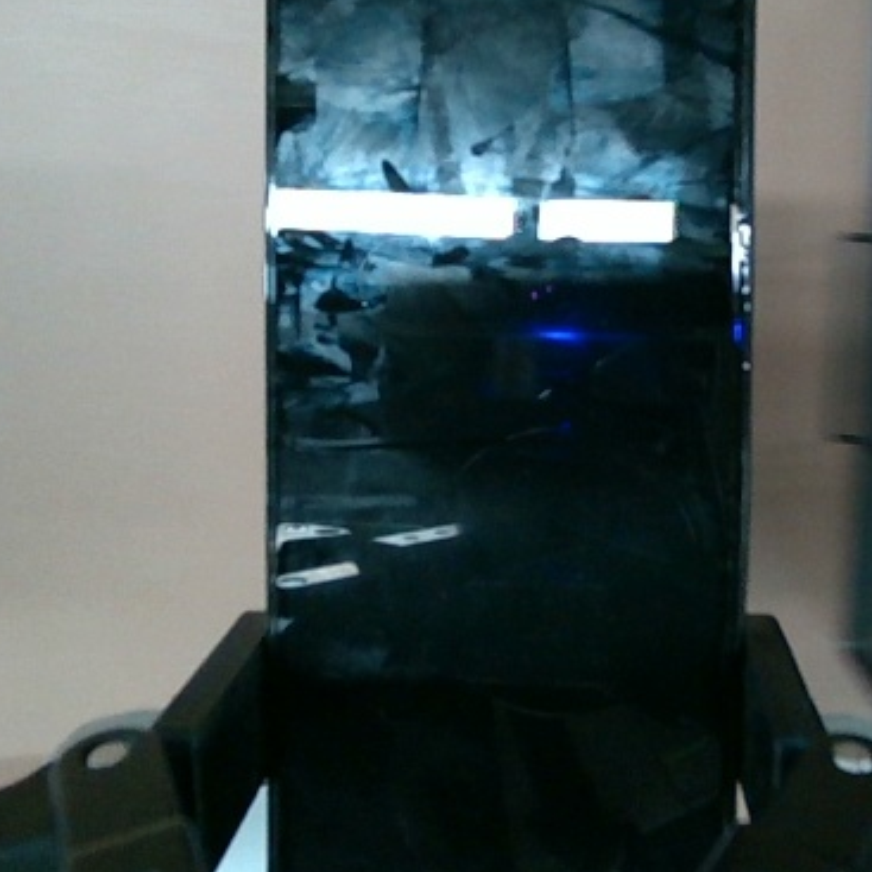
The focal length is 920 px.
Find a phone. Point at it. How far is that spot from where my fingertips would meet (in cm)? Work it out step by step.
Where the fingertips would meet: at (515, 652), depth ≈ 16.4 cm
Phone: at (509, 196), depth ≈ 12.7 cm
Forward = object depth - fingertip depth = 12.7 - 16.4 = -3.7 cm
Right of the fingertips ≈ 0.2 cm
Down from the fingertips ≈ -7.6 cm
Distance = √(forward² + right² + down²) = √((-3.7)² + 0.2² + (-7.6)²) = 8.5 cm
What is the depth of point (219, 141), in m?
0.357
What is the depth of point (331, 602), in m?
0.133
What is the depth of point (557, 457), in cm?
13.0
